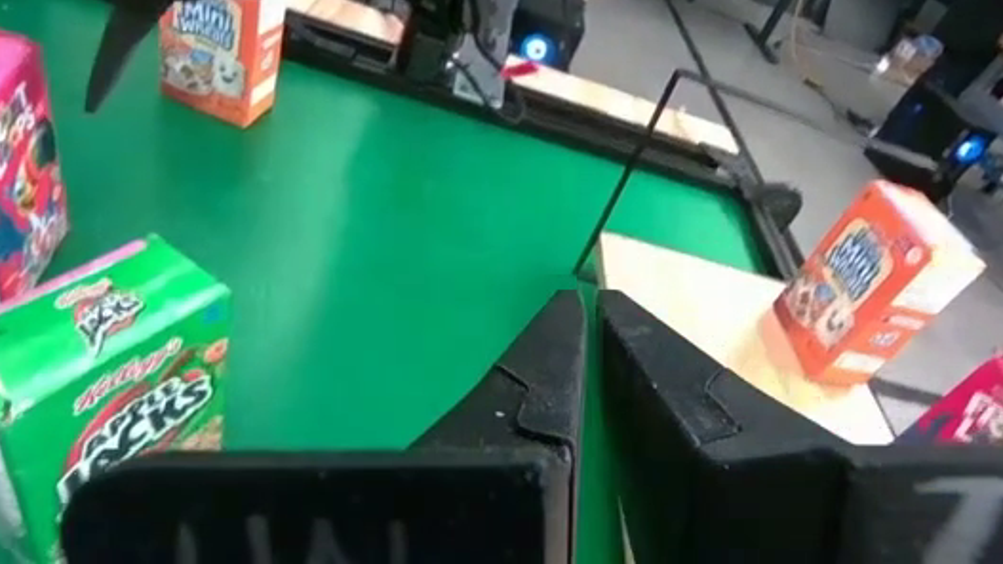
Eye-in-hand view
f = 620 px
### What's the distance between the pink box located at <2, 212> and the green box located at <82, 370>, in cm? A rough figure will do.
15 centimetres

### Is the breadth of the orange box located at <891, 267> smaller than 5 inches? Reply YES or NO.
YES

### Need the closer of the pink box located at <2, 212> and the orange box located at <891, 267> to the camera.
the pink box

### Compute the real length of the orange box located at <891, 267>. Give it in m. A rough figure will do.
0.13 metres

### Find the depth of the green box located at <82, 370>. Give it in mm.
181 millimetres

